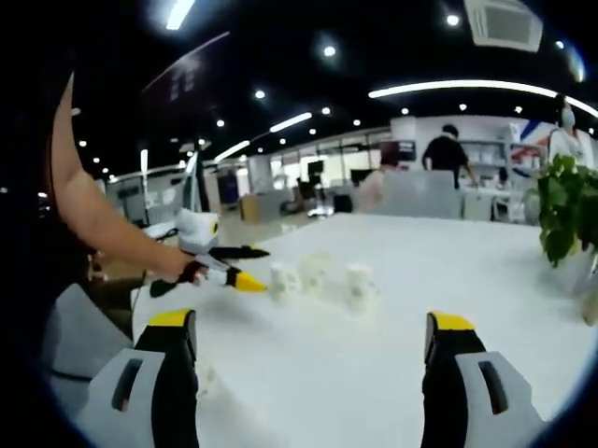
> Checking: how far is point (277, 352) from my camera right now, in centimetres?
roughly 25.2 centimetres
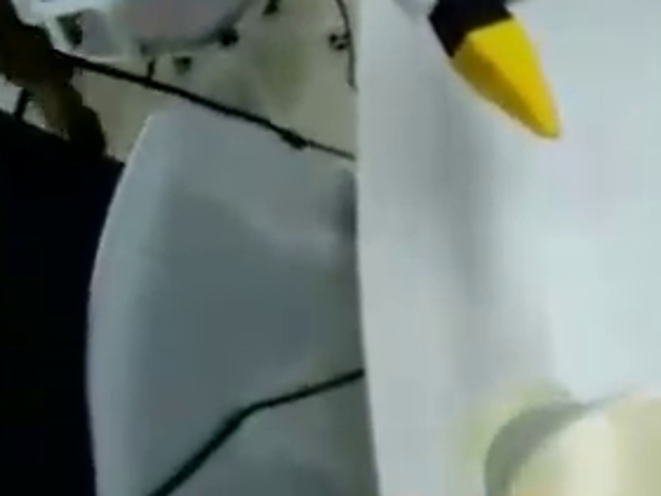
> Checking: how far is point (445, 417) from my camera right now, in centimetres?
roughly 32.0 centimetres
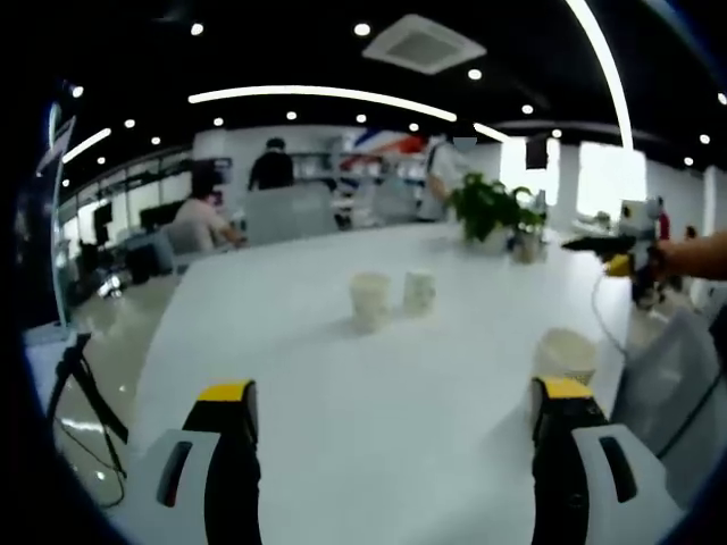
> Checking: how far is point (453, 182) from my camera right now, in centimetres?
roughly 157.0 centimetres
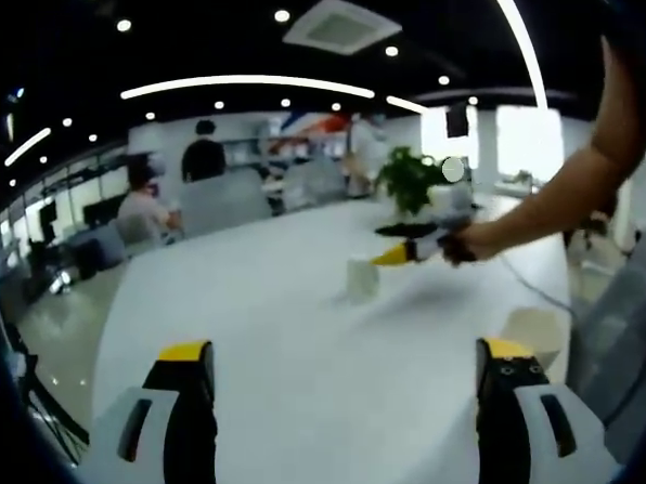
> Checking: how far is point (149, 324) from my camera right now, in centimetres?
roughly 35.6 centimetres
